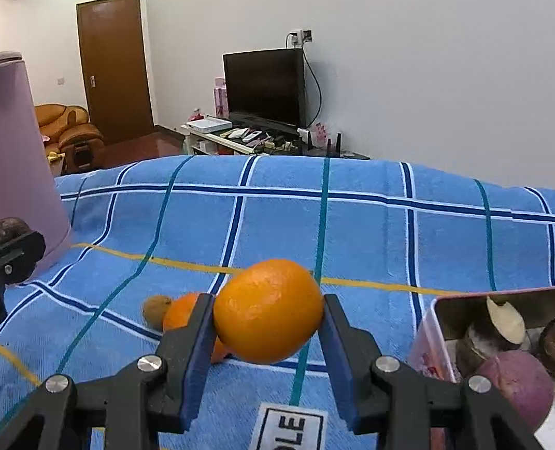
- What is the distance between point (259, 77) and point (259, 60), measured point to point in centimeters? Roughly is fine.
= 11
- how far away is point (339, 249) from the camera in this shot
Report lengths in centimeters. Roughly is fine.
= 26
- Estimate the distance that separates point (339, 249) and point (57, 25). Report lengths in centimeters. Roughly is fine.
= 452
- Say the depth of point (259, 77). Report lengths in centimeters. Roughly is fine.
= 179
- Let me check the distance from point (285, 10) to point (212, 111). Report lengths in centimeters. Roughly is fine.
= 133
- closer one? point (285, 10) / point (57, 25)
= point (285, 10)
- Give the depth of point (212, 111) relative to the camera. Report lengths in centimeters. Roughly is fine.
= 273
